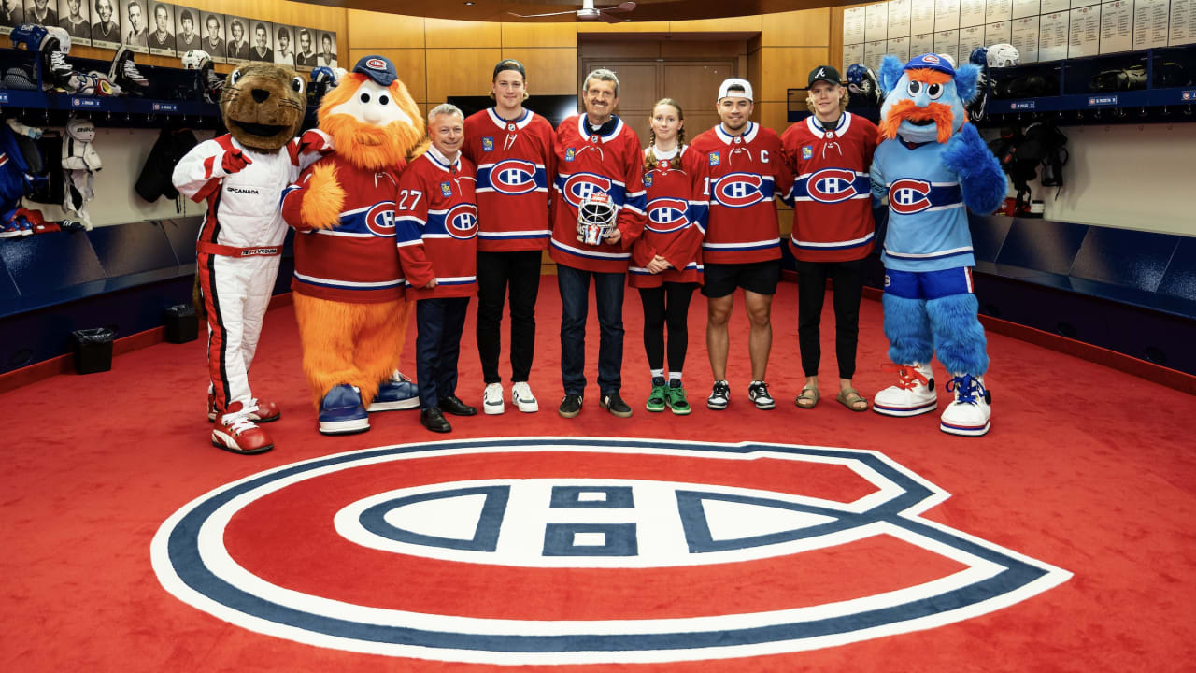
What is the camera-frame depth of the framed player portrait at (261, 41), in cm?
803.1
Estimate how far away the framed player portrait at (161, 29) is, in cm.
704.3
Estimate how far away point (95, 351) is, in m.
5.043
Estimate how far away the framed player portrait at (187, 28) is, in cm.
728.5
